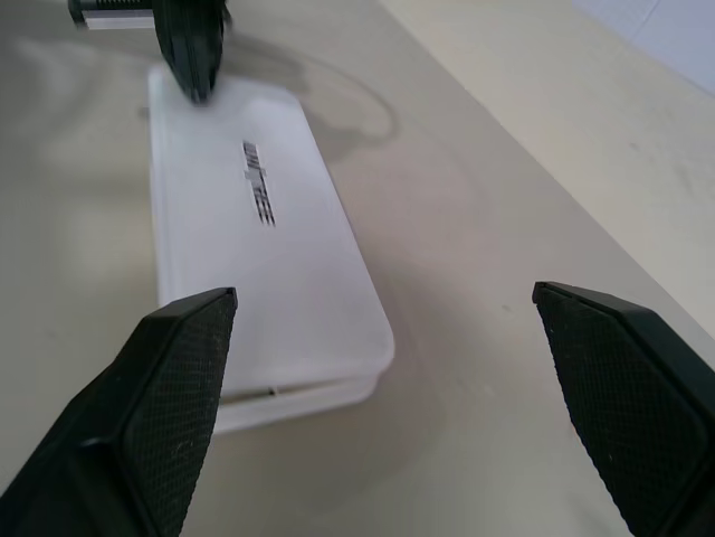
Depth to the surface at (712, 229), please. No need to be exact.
Approximately 34 cm.
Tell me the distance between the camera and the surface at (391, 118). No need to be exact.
Approximately 32 cm.
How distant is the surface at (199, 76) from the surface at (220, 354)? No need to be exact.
Approximately 20 cm.
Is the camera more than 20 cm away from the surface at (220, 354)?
No.
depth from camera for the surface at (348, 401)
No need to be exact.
Approximately 17 cm.
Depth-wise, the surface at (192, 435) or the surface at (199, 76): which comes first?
The surface at (192, 435).
